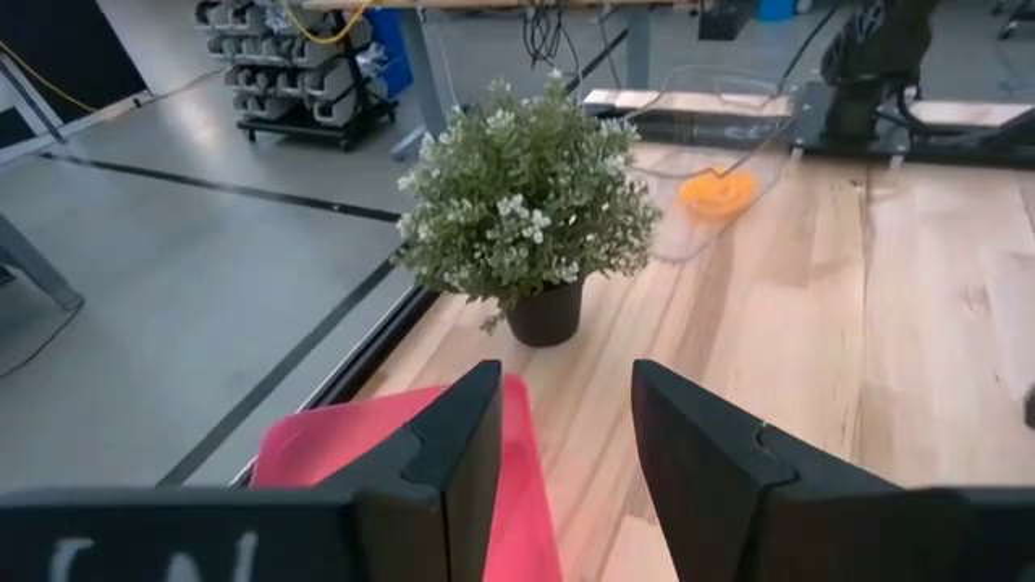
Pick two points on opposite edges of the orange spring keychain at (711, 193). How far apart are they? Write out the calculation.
Actual span ≈ 8.9 cm
Edges: (680, 193), (756, 193)
Span in the image = 756 - 680 = 76 px
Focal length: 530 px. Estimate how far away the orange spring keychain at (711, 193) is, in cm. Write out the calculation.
Depth = focal length * actual span / span in the image = 530 * 8.9 / 76 = 62.1 cm
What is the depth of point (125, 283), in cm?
230.3
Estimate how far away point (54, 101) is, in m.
3.784
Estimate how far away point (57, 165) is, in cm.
349.8
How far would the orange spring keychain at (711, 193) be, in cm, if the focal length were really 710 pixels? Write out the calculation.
Depth = focal length * actual span / span in the image = 710 * 8.9 / 76 = 83.1 cm
